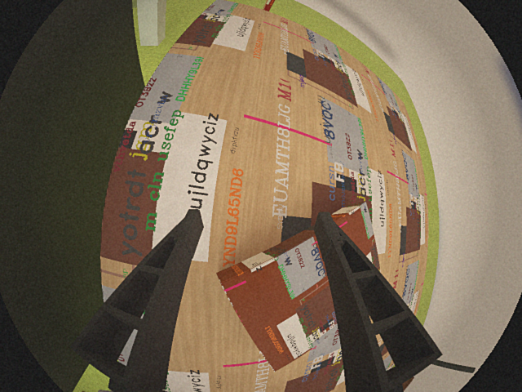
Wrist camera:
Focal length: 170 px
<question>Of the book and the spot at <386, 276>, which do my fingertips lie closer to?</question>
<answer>The book.</answer>
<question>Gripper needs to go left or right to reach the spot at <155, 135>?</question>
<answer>Left.</answer>
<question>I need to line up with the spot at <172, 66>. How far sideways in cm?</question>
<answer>Left: 11.7 cm.</answer>
